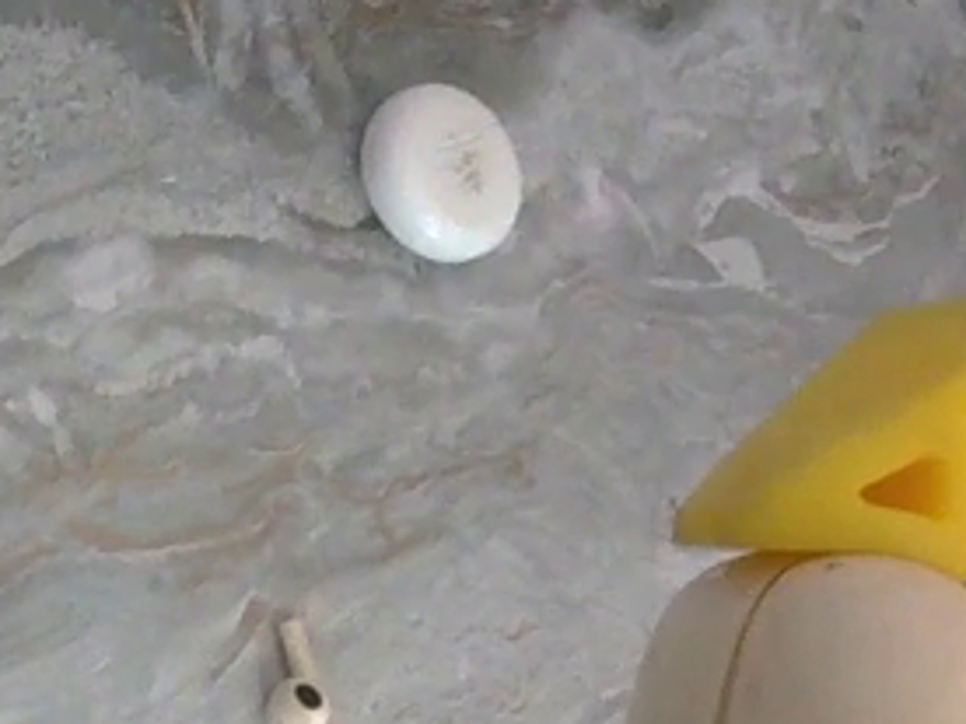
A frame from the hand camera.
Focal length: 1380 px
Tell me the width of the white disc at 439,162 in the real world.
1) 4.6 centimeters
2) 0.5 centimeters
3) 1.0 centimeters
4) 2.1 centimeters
1) 4.6 centimeters
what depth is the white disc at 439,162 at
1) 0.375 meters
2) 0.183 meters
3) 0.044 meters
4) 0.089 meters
1) 0.375 meters
